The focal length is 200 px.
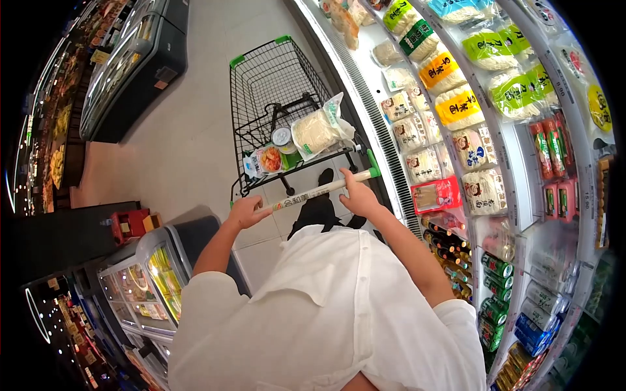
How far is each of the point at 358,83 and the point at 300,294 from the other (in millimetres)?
1164

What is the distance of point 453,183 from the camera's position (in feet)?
2.801

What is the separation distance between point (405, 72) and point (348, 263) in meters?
1.131

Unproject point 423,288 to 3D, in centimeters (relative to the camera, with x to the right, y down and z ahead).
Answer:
(24.8, 19.0, 38.1)

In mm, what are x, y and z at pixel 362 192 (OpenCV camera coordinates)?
(138, -35, 573)

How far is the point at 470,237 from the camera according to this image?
0.650m

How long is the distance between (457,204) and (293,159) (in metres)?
0.866

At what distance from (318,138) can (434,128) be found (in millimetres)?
601

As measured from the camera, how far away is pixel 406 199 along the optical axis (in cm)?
105.4

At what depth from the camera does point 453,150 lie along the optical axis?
62.7 cm

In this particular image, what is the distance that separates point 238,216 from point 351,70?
105.0cm

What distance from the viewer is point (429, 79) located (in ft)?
1.848

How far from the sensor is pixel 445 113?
56.9cm

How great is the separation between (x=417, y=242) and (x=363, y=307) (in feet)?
0.811

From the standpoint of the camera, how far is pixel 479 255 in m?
0.611

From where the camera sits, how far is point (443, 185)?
889 millimetres

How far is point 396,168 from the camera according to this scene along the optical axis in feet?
3.406

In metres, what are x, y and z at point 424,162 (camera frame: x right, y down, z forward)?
(0.565, -0.213, 0.906)
